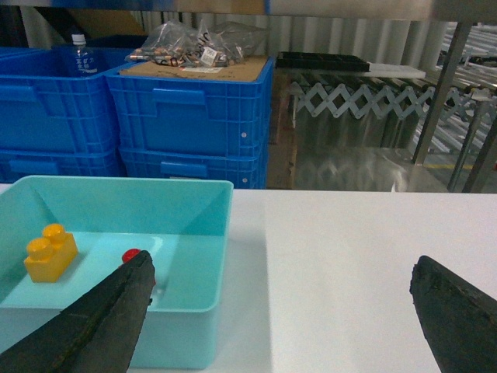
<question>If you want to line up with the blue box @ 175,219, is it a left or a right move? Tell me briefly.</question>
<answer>Left, no doubt.</answer>
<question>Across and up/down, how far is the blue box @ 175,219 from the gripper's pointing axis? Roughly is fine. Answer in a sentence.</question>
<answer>You'd move 135mm left and 210mm down.</answer>
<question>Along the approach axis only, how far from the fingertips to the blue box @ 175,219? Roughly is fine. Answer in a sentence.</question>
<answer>I'd say 326mm.</answer>
